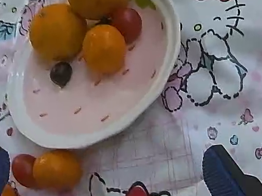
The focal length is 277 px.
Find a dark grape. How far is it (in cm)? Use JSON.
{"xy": [61, 73], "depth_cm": 29.2}
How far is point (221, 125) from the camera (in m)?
0.192
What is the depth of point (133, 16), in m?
0.264
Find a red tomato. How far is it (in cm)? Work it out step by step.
Position in the image: (127, 23)
Endpoints: (117, 9), (139, 35)
Apparent span = sqrt((139 - 117)^2 + (35 - 9)^2) = 34 px
Physical span ≈ 3.4 cm
Distance from the camera = focal length * physical span / apparent span = 277 * 3.4 / 34 = 27.7 cm
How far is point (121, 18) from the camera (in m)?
0.266
